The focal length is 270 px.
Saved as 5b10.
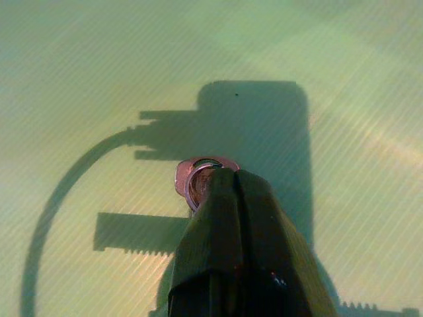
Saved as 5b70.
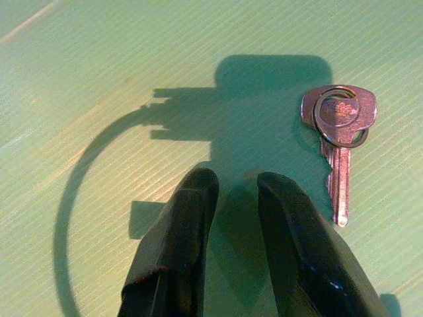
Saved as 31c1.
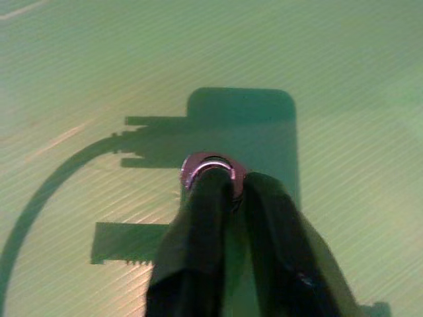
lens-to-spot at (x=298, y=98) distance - 12 cm
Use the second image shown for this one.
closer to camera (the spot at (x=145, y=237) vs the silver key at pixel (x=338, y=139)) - the spot at (x=145, y=237)
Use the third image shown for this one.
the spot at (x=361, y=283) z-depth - 11 cm
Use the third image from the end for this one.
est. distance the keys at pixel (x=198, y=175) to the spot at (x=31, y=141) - 10 cm
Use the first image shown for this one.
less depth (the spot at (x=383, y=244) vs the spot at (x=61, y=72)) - the spot at (x=383, y=244)
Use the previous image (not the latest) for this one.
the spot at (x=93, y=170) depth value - 12 cm
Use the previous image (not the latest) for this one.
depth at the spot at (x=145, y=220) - 11 cm
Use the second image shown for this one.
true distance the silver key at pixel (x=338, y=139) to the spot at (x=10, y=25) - 17 cm
